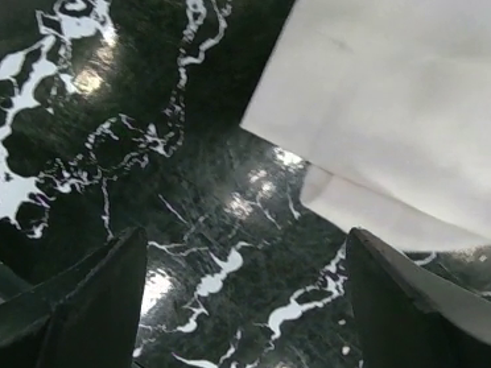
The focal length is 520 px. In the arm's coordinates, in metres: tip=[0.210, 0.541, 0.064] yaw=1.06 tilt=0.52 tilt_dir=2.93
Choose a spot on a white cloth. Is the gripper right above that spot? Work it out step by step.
White cloth: pixel (466, 74)
Going straight down, the gripper lands at: (267, 177)
Error right in the picture ≈ 0.066 m
Error up in the picture ≈ 0.040 m
Picture right, in the arm's axes = (cos(yaw), sin(yaw)) = (cos(1.06), sin(1.06)) = (0.489, 0.872)
Picture up, in the arm's axes = (-sin(yaw), cos(yaw)) = (-0.872, 0.489)
Move = error right · picture right + error up · picture up = 0.066 · (0.489, 0.872) + 0.040 · (-0.872, 0.489) = (-0.003, 0.077) m
Goal = tip + move = (0.210, 0.541) + (-0.003, 0.077) = (0.207, 0.618) m
Length of the move = √((-0.003)² + 0.077²) = 0.077 m
Lined up (within 0.02 m)? 0.077 ≥ 0.02, so no
